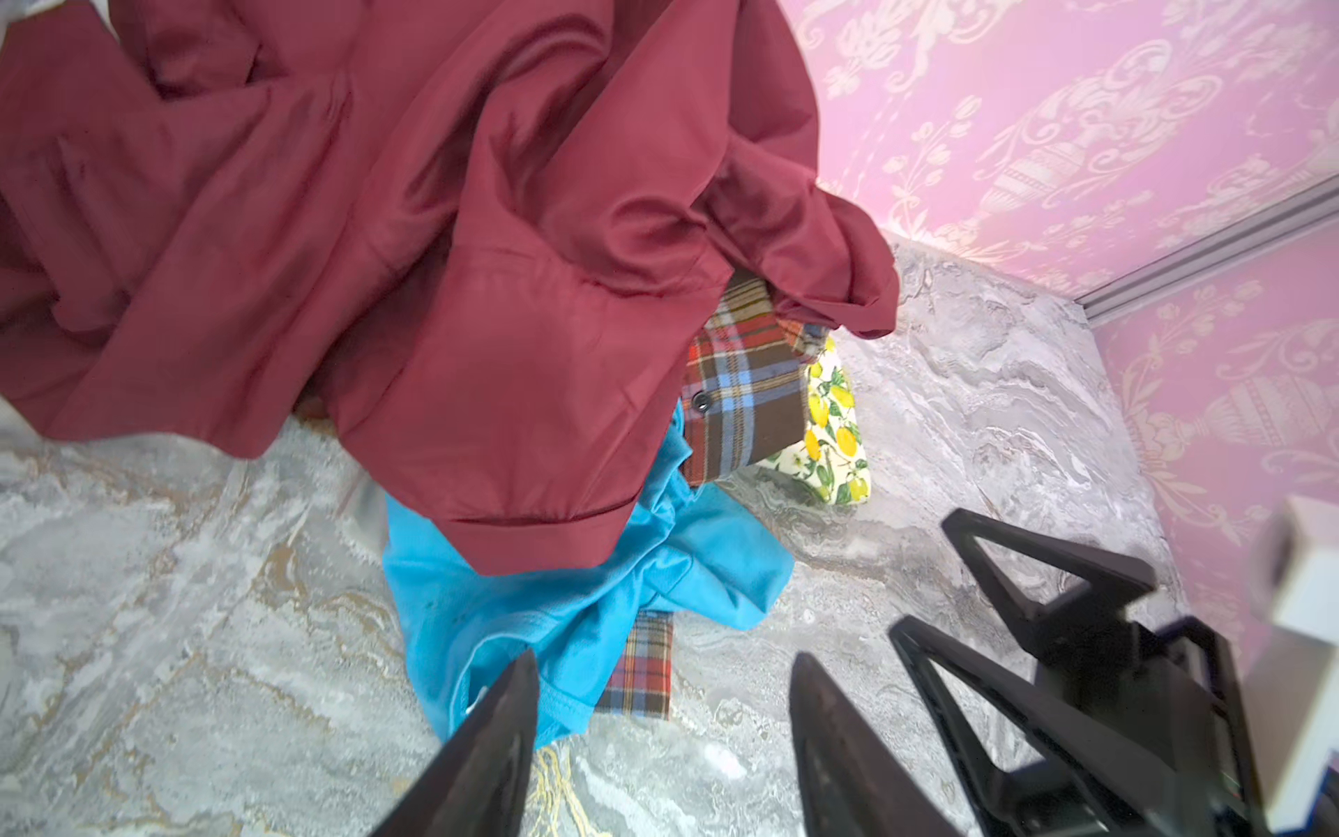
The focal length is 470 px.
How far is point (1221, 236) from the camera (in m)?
0.607
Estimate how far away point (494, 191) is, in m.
0.189
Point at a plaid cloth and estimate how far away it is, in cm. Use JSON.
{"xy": [741, 379], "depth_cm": 28.7}
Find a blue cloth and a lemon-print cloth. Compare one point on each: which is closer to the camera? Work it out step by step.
Blue cloth: at (495, 614), depth: about 24.4 cm
Lemon-print cloth: at (830, 463), depth: about 38.3 cm
Comparison: 24.4 < 38.3
Answer: blue cloth
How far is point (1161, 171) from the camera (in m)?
0.522
